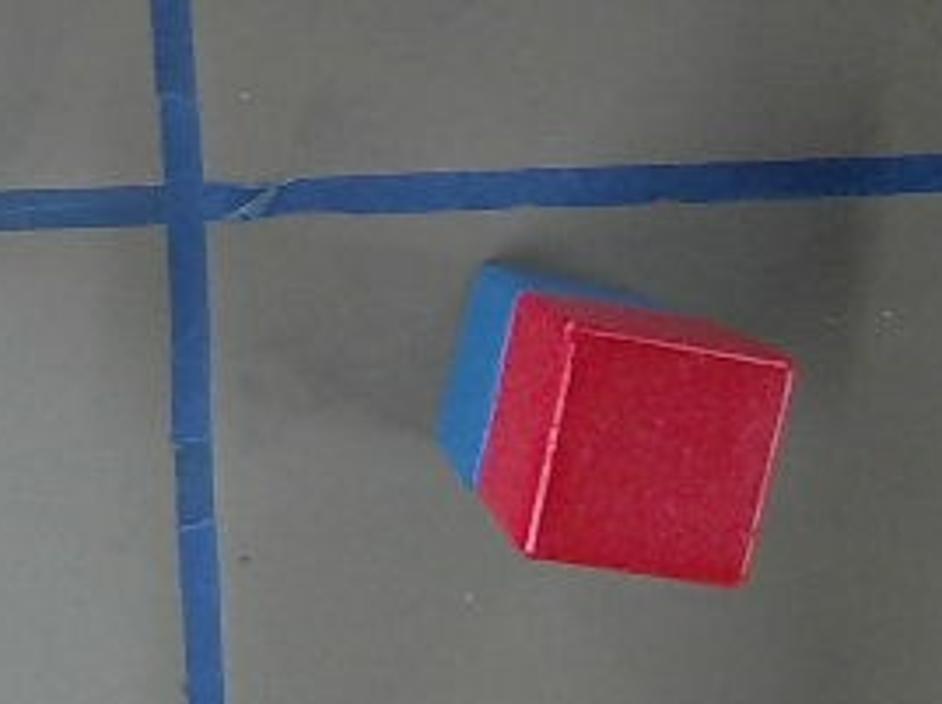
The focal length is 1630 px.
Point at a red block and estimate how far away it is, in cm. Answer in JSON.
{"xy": [635, 415], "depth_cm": 32.6}
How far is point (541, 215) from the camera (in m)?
0.41
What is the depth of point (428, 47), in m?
0.40
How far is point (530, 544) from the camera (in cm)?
33.2
